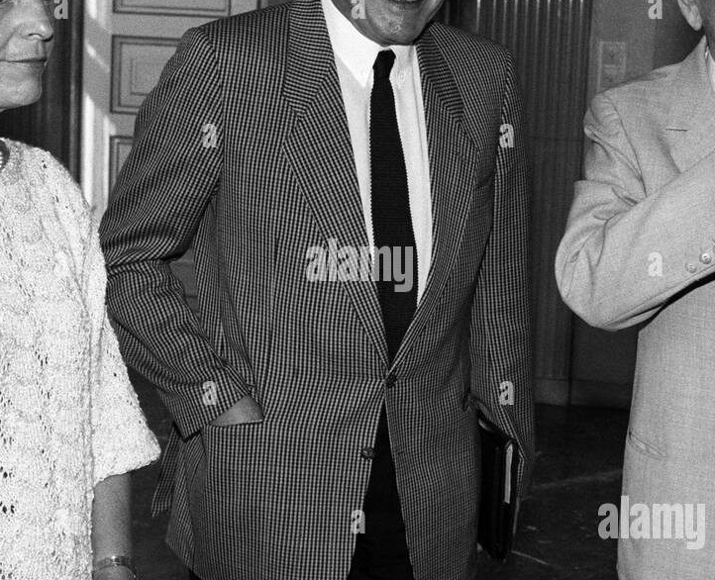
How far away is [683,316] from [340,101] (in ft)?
1.99

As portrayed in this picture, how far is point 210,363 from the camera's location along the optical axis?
2.16 meters

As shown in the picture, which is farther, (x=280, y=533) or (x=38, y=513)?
(x=280, y=533)

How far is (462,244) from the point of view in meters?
2.21

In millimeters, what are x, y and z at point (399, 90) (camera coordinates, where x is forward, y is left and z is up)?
(2271, -66, 314)

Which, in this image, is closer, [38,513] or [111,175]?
[38,513]

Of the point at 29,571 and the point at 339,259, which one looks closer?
the point at 29,571

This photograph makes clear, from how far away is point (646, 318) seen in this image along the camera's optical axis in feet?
6.87

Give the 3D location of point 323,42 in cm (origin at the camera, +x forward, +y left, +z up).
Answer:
(223, 5, 38)

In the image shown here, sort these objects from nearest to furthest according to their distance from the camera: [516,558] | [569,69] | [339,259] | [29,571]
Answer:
[29,571] → [339,259] → [516,558] → [569,69]

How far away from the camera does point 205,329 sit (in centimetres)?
221

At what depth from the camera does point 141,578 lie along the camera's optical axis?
446 cm

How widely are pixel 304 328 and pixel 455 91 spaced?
18.6 inches

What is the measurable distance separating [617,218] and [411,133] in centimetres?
38

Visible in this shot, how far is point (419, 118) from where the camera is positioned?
89.2 inches

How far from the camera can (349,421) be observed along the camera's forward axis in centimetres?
215

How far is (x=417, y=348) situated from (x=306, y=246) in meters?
0.23

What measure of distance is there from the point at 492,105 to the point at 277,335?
0.54 meters

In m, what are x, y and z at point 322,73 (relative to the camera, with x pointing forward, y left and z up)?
(2.20, 0.05, 0.33)

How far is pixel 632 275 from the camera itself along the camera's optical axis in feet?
6.47

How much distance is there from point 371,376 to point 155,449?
43cm

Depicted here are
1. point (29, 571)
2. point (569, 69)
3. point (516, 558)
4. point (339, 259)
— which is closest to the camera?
point (29, 571)

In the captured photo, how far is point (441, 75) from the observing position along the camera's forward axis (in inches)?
90.8
